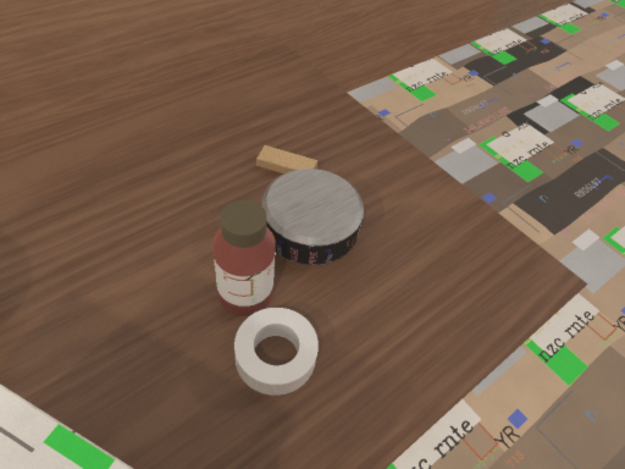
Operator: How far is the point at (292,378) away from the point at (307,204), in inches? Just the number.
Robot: 5.6
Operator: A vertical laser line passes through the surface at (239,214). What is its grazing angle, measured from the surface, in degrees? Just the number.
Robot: 90
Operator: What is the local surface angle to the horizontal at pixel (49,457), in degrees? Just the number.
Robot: 0
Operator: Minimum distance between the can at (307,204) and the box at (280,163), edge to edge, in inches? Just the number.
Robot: 0.6
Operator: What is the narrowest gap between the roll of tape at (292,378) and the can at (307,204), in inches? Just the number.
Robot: 2.1
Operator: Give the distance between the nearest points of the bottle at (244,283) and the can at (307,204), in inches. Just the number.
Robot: 0.8
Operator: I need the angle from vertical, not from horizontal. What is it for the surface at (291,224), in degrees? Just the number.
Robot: 89
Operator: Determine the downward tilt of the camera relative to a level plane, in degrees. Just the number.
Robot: 51
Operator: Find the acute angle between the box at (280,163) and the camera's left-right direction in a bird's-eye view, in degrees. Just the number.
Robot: 18
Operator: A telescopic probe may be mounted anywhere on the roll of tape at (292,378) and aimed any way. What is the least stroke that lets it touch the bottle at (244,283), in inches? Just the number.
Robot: 0.3
